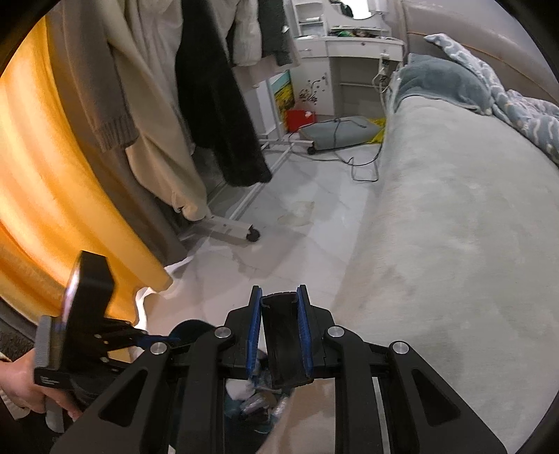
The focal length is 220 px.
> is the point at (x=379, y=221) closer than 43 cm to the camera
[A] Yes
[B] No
[A]
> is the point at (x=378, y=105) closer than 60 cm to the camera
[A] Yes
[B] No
[B]
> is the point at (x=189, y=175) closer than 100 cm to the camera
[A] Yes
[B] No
[A]
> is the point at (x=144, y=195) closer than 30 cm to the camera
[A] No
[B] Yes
[A]
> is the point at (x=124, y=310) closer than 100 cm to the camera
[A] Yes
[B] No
[A]
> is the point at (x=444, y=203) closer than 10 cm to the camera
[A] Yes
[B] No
[B]
